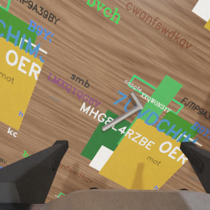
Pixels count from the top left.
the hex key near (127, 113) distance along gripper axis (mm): 76
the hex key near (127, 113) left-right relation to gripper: right
